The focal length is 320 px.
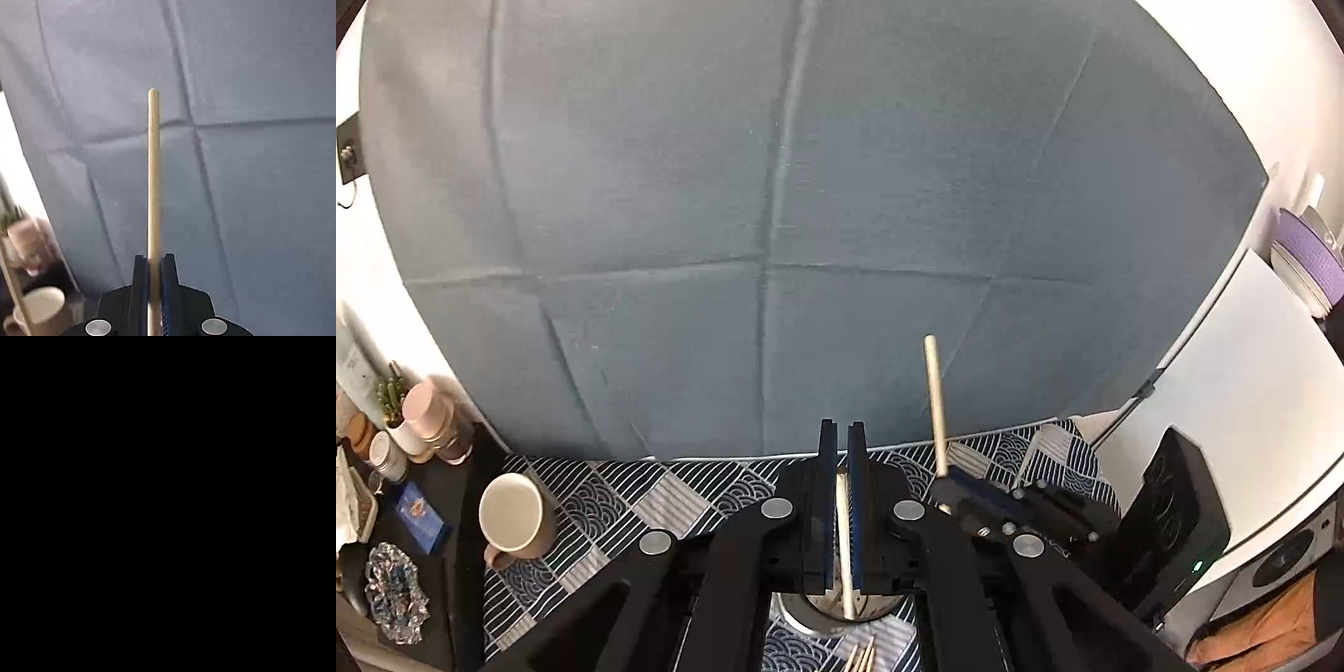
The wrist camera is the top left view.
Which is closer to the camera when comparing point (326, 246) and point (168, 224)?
point (326, 246)

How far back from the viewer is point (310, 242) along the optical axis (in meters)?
0.260

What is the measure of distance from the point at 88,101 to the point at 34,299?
0.369m

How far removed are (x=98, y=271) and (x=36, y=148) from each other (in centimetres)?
23.3

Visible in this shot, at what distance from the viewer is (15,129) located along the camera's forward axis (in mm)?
521

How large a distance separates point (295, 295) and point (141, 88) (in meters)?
0.262

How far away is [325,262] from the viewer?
0.840ft

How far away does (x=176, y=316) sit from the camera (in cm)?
8.5

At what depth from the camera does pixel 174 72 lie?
0.283m

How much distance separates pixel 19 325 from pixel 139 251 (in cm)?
26.1

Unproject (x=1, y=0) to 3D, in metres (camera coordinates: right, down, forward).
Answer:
(-0.260, -0.275, 0.412)

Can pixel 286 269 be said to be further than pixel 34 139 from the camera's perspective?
No

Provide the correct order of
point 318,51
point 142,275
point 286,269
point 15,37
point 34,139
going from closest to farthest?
point 142,275 → point 318,51 → point 286,269 → point 15,37 → point 34,139

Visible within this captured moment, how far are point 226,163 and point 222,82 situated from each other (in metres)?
0.073

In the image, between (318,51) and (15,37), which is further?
(15,37)

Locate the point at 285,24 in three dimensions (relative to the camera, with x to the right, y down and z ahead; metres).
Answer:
(0.088, -0.107, 0.209)

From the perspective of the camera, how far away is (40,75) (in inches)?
16.23

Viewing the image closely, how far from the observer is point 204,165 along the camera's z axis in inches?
11.89

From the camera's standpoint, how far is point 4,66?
18.54 inches

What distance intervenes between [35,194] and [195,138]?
395 mm

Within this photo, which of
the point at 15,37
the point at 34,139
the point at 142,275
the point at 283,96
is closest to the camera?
the point at 142,275

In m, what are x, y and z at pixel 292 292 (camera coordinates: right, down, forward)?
(0.128, 0.124, 0.290)

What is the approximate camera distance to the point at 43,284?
56.5 cm
